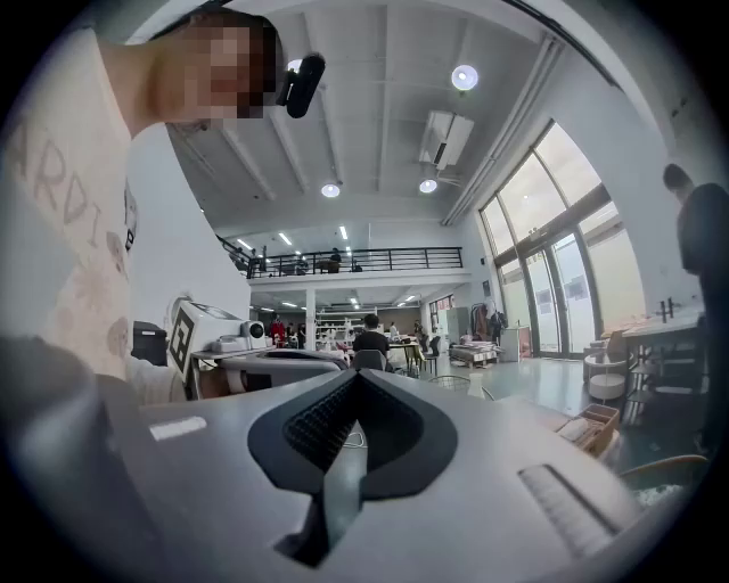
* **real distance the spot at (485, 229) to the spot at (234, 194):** 29.0 feet
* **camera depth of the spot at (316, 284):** 17.1 feet
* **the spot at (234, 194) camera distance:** 17.1 feet
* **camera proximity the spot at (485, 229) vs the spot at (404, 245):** the spot at (485, 229)
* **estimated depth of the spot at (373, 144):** 13.2 feet
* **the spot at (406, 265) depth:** 18.8 feet
